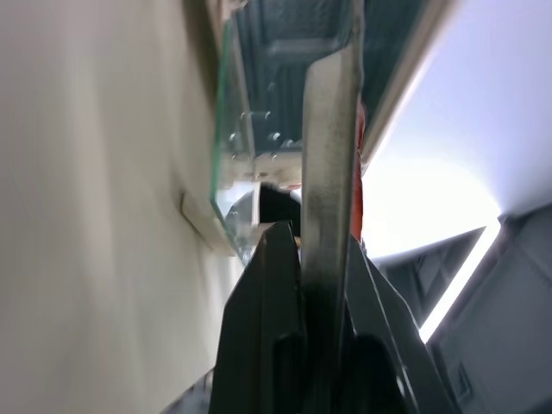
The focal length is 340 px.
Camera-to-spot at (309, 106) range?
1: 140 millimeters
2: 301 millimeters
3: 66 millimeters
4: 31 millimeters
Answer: 3: 66 millimeters
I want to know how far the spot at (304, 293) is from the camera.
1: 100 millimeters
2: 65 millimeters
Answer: 2: 65 millimeters
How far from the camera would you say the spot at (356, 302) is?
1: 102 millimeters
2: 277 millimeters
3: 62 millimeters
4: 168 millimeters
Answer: 3: 62 millimeters
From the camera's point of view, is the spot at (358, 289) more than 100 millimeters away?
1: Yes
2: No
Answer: 2: No
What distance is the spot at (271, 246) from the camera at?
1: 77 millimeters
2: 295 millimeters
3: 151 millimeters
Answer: 1: 77 millimeters
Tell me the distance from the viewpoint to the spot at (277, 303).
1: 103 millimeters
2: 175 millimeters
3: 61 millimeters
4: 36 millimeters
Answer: 3: 61 millimeters
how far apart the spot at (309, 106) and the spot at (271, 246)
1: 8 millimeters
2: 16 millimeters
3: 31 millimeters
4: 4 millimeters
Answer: 3: 31 millimeters
